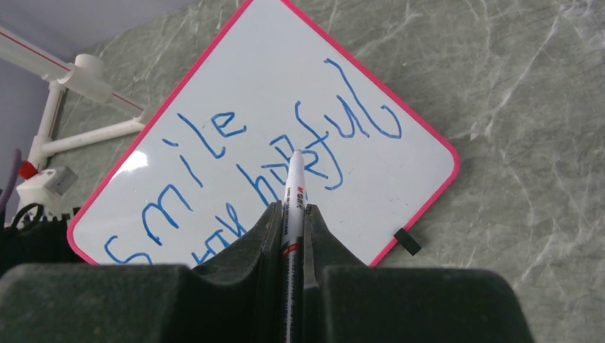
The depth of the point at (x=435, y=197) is 0.332 metres.
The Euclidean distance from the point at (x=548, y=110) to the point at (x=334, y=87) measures 0.234 metres.
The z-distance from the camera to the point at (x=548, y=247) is 0.304 metres.
